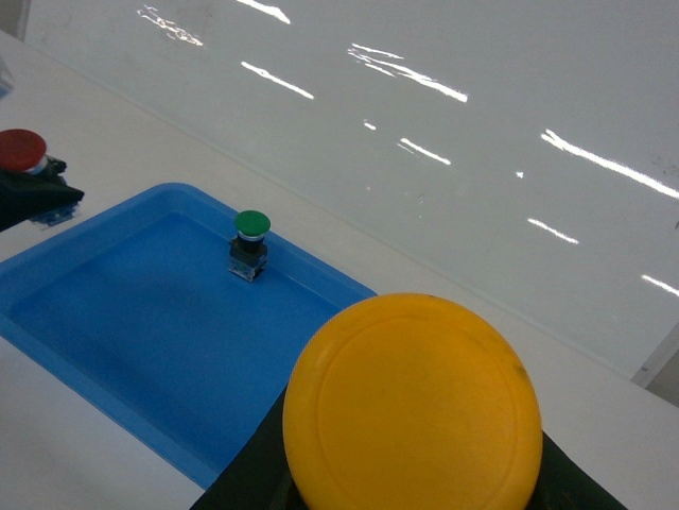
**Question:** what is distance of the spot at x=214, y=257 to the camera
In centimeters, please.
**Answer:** about 49.4 centimeters

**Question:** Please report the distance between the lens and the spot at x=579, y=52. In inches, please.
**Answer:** about 19.1 inches

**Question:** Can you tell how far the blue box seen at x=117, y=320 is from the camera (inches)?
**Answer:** about 16.0 inches

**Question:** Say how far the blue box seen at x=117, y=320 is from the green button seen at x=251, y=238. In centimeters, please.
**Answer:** about 15.1 centimeters

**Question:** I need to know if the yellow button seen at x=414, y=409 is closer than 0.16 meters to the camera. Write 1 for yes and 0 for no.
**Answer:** 1

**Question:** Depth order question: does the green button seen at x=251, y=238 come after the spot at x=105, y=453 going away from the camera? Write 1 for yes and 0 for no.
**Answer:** 1

